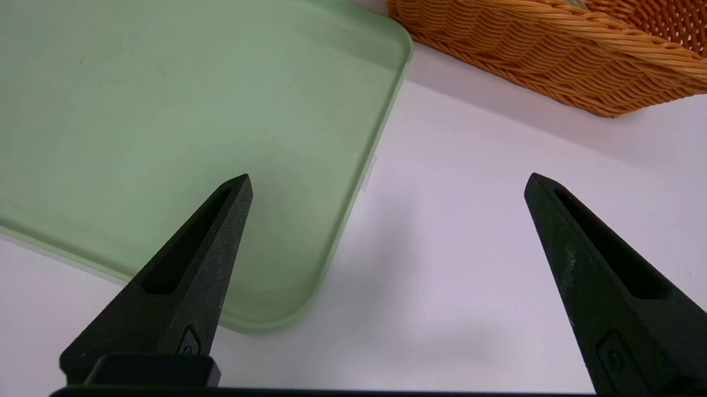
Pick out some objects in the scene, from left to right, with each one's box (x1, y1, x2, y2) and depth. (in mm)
green plastic tray: [0, 0, 412, 329]; 243 mm
brown wicker basket: [387, 0, 707, 117]; 242 mm

